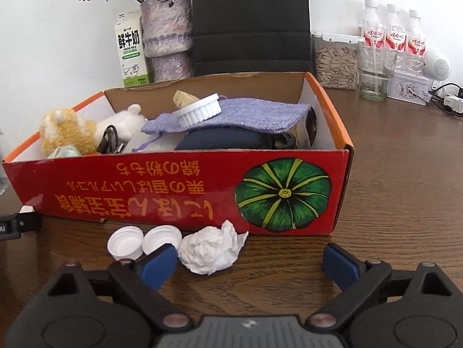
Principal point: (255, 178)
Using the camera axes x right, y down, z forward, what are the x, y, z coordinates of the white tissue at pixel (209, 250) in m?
(-0.026, 0.039, 0.151)
